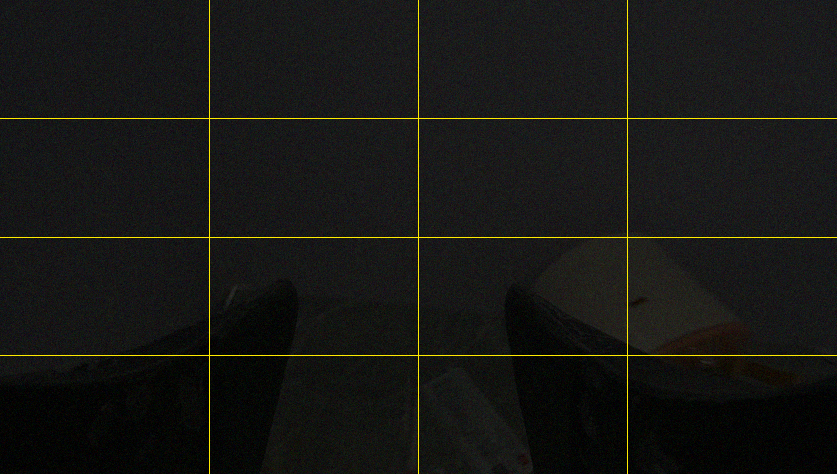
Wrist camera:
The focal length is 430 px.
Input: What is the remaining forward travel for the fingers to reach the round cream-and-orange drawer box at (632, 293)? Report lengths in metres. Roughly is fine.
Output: 0.19
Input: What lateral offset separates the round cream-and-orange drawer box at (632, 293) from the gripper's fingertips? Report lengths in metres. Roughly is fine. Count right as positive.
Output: +0.26
